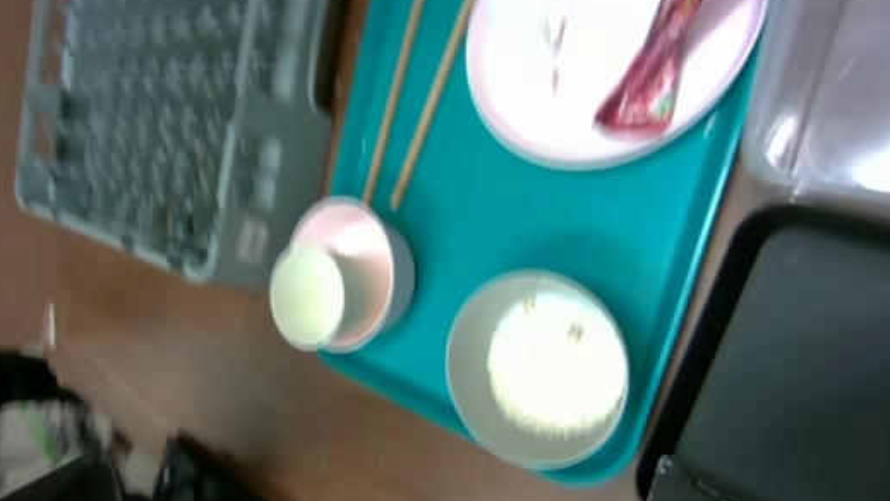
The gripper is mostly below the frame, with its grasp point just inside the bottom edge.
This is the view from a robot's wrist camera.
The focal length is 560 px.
Q: How much farther forward along the gripper's pointing direction is the pink plate @ (541, 120) than the fingertips (inches)?
A: The along-axis distance from the fingertips to the pink plate @ (541, 120) works out to 12.9 inches.
Q: Would the hand remain short of the teal tray @ (498, 215) following a 20 inches forward move along its axis? Return a boolean.
A: False
Q: What's the left-right and up-down distance between where the gripper is pointing and the pink plate @ (541, 120) (inches)?
A: To face the pink plate @ (541, 120) head-on, the hand should translate 4.3 inches to the right and 0.5 inches up.
Q: Would you say the pink bowl @ (342, 225) is less than 20 inches from the gripper's fingertips? Return a boolean.
A: True
Q: Relative to where the hand is now, is the teal tray @ (498, 215) left or right?
A: Compared with the jaws, the teal tray @ (498, 215) is off to the right.
